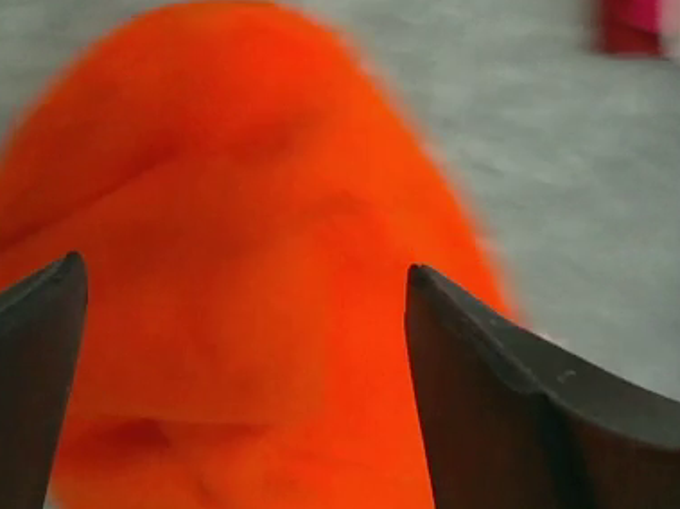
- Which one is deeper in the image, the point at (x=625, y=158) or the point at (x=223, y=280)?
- The point at (x=625, y=158).
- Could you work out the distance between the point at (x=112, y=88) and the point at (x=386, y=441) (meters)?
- Around 0.204 m.
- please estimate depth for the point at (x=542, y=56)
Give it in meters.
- Around 0.437 m.
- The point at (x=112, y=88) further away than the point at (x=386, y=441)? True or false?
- False.
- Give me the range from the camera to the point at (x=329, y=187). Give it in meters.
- Around 0.303 m.
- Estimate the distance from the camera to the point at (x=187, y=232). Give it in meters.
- Around 0.263 m.
